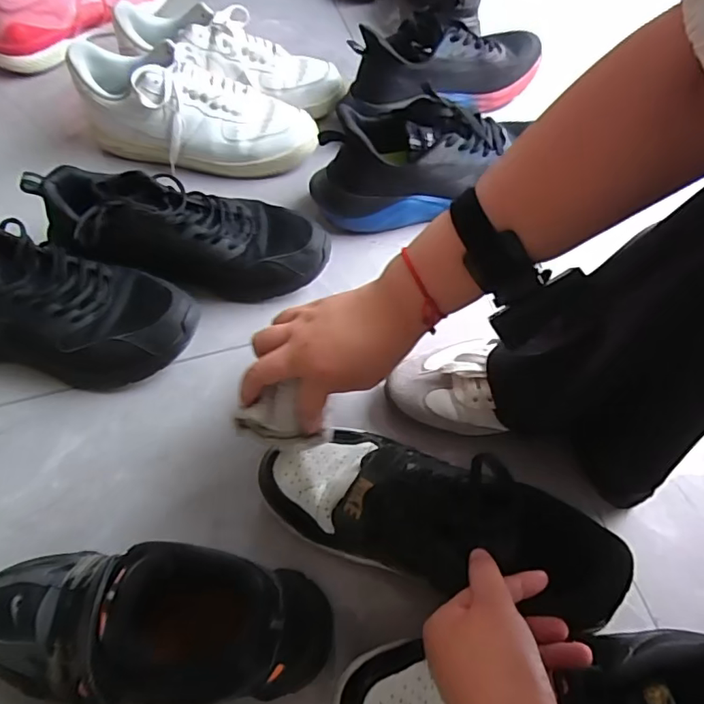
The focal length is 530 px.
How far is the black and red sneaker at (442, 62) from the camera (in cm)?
72.4
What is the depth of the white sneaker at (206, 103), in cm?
67.8
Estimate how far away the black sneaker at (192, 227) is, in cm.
56.6
